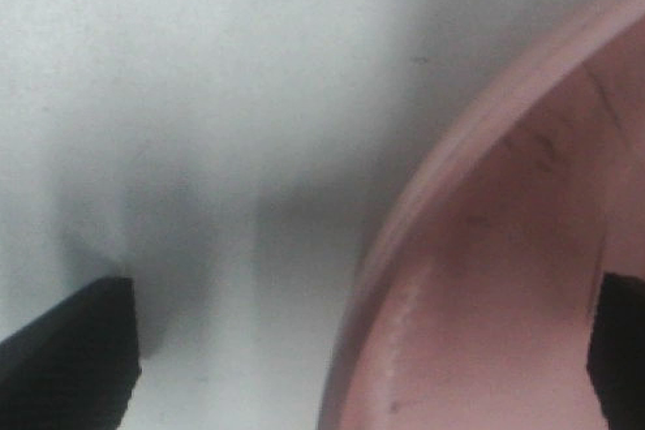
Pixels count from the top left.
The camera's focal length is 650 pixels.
<question>How far left or right of the fingertips is the pink plate near (x=620, y=151), in m?</question>
<answer>0.046 m right</answer>
<question>Tell me how far into the scene the pink plate near (x=620, y=151) sits, measured from the camera. Give it in m.</question>
<answer>0.119 m</answer>
